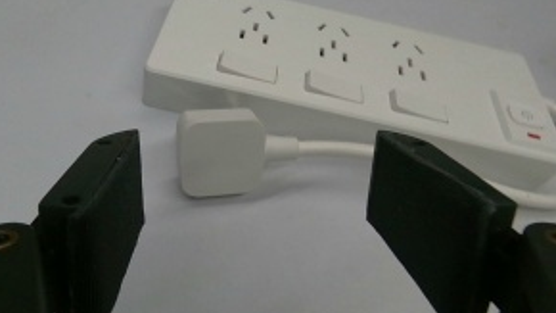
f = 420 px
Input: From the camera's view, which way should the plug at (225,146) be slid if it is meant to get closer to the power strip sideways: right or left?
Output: Right
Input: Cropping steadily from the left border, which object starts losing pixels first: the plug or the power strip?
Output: The plug
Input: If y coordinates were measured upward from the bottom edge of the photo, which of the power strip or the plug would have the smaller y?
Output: The plug
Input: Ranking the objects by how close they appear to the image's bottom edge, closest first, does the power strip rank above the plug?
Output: No
